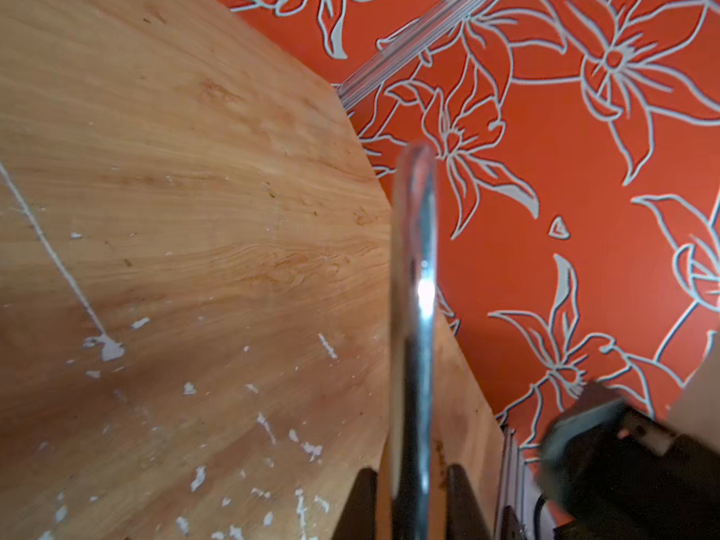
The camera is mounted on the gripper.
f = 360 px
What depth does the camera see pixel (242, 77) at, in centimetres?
44.4
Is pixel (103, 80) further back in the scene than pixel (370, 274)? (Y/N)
N
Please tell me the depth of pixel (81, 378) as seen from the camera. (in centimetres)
18.5
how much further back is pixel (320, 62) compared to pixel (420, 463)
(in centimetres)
63.5
